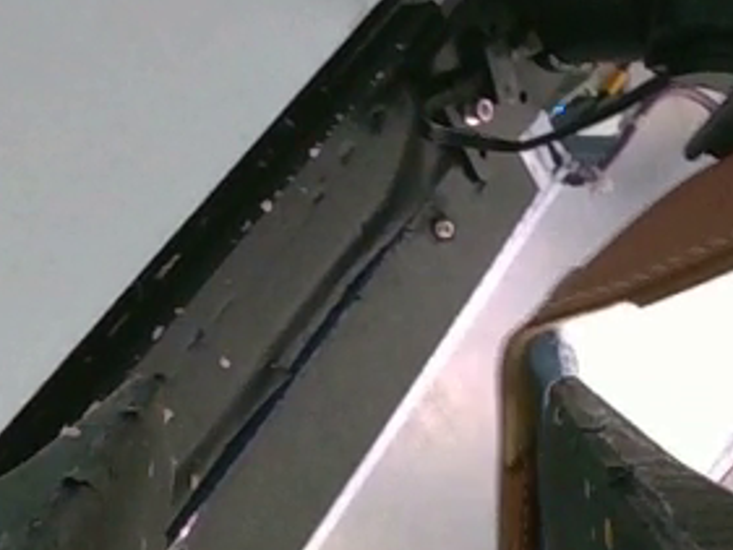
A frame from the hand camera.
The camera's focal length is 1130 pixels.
- depth check: the spot at (329, 444) beyond the spot at (121, 420)? True or false?
- True.
- depth check: the spot at (616, 441) beyond the spot at (679, 384)? True or false?
- False.
- depth check: the spot at (97, 275) beyond the spot at (350, 298)? True or false?
- False.
- I'd like the distance from the camera to the spot at (708, 84). [inches]
- 19.2 inches.
- Find the real distance, not the image one, between the spot at (329, 444) and the spot at (679, 384). [inches]
- 12.2 inches.
- Give me the direct distance from the spot at (97, 275) to the spot at (616, 441). [inches]
- 11.3 inches.
